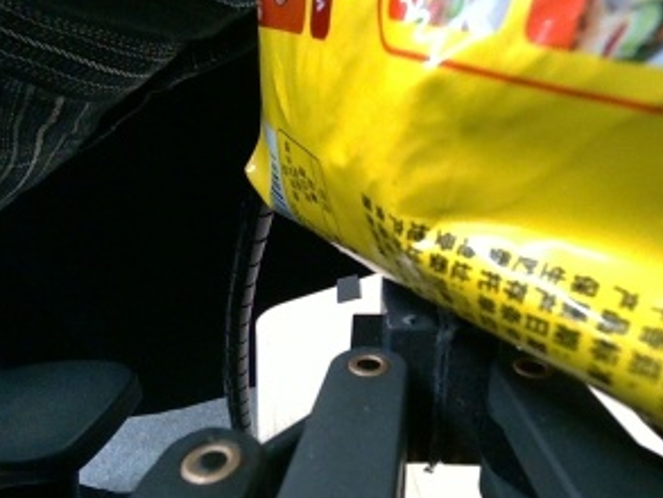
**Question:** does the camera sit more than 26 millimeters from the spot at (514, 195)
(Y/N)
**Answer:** Y

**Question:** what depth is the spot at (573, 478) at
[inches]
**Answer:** That's 2.1 inches.

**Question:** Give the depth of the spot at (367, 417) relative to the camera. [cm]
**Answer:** About 6.4 centimeters from the camera.

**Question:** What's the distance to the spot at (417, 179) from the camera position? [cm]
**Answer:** 6.3 centimeters.

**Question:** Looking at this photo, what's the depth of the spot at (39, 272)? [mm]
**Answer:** About 879 millimeters from the camera.

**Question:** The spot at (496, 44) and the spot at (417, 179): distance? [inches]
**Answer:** Estimated: 0.7 inches.

